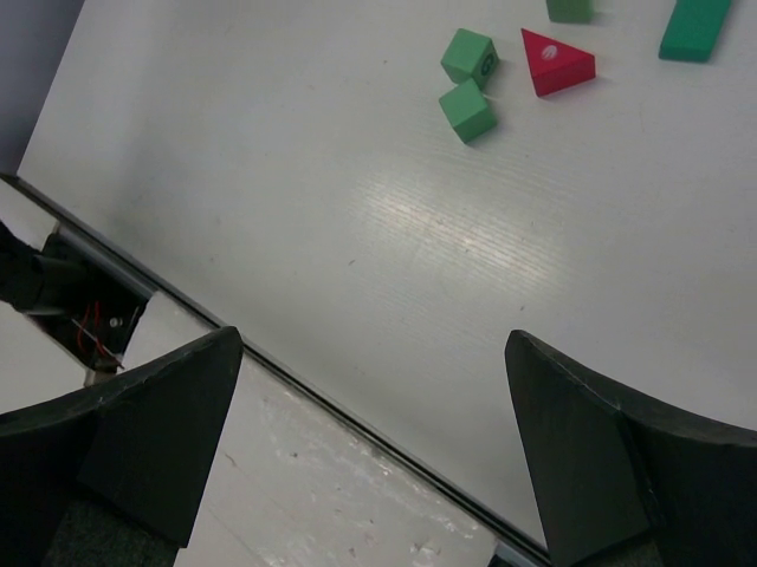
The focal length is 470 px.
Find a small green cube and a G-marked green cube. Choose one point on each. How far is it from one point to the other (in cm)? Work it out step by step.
Small green cube: at (466, 109), depth ~ 33.7 cm
G-marked green cube: at (468, 58), depth ~ 33.9 cm
Offset across the image ~ 3.9 cm
Depth offset = 33.9 - 33.7 = 0.2 cm
Straight-line distance = sqrt(offset across the image**2 + depth offset**2) = sqrt(3.9**2 + 0.2**2) = 3.9 cm
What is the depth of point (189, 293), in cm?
47.3
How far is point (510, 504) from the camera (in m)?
0.32
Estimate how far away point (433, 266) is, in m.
0.36
